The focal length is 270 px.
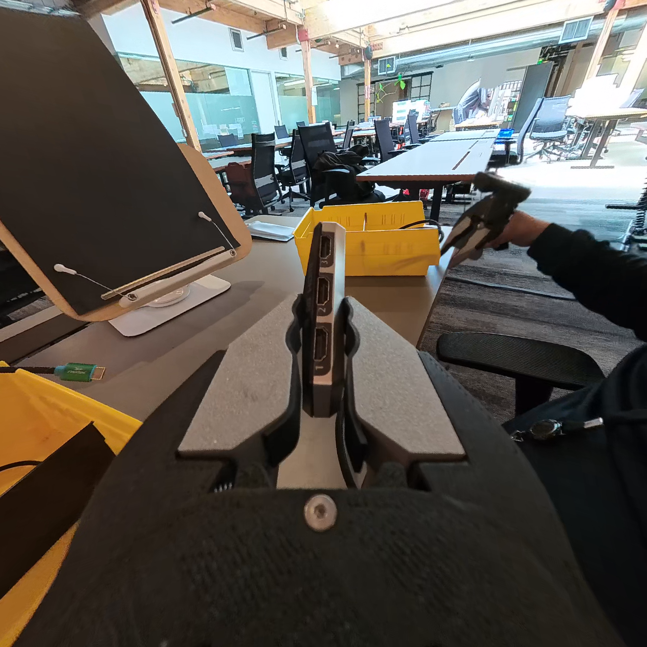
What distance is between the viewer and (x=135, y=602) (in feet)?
0.131

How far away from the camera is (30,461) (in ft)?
0.935

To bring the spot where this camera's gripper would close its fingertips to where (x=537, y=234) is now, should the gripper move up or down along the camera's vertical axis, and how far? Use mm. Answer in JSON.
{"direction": "up", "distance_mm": 154}

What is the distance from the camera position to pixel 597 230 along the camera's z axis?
8.330 feet

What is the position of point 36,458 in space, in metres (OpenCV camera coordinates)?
(-0.323, 0.152, 0.305)

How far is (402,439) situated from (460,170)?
6.628 feet

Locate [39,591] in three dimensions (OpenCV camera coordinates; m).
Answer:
(-0.220, 0.208, 0.211)

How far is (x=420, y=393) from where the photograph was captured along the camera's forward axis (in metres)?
0.079

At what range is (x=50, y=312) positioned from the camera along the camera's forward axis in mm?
583

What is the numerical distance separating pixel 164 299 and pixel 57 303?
20.1 centimetres

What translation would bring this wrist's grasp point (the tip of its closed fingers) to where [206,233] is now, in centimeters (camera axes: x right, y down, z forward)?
(-22.0, -15.4, 35.8)

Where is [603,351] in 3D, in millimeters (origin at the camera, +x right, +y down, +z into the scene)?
(1390, 138, 1350)

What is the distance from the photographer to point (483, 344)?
18.73 inches

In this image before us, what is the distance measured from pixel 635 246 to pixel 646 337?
2815 millimetres

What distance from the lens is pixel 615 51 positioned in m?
4.868

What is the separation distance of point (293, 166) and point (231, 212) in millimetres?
3739

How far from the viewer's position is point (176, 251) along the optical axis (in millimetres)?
469

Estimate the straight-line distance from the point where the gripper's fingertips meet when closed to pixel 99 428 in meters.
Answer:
0.250

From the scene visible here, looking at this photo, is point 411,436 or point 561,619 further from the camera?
point 411,436

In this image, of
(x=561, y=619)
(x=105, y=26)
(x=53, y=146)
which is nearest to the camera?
(x=561, y=619)

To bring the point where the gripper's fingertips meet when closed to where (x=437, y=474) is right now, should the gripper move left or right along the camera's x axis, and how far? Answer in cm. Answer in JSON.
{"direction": "right", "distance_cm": 2.5}

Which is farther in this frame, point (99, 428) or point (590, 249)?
point (590, 249)

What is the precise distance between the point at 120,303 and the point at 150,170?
0.798 feet

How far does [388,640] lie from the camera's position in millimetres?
37

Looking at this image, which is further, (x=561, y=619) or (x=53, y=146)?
(x=53, y=146)

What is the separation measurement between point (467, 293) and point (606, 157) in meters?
5.664

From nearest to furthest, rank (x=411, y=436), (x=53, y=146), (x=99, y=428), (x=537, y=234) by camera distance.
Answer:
(x=411, y=436) → (x=99, y=428) → (x=53, y=146) → (x=537, y=234)
